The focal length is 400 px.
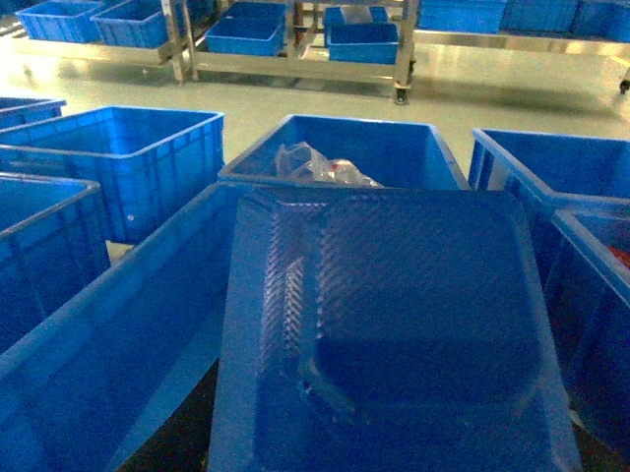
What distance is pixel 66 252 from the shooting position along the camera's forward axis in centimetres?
46.4

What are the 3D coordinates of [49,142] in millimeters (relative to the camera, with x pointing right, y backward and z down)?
(-575, -826, -217)

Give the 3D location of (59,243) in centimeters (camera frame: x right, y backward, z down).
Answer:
(-30.3, -45.2, -0.3)

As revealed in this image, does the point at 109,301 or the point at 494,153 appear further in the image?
the point at 494,153

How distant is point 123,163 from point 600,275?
0.641 metres

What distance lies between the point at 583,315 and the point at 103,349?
0.455 meters

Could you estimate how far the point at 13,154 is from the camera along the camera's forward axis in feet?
2.062

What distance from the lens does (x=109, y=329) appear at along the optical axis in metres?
0.317

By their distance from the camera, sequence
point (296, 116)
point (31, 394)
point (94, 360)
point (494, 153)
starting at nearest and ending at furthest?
point (31, 394) < point (94, 360) < point (494, 153) < point (296, 116)

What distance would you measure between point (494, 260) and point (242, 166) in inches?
22.85

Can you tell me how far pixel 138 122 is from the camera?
3.237 feet

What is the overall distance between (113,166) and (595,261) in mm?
646

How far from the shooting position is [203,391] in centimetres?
7.7

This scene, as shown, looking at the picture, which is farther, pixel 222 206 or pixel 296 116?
pixel 296 116

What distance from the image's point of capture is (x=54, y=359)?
0.861 ft

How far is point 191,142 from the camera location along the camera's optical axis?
807mm

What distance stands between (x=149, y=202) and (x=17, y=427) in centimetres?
49.1

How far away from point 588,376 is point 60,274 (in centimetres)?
58.4

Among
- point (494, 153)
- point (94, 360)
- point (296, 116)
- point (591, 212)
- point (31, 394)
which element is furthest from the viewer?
point (296, 116)

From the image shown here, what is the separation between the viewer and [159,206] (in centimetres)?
71.0

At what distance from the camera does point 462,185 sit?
1.851 feet

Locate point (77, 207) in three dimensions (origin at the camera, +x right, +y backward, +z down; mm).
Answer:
(-296, -473, -45)

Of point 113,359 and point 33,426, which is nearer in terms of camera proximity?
point 33,426
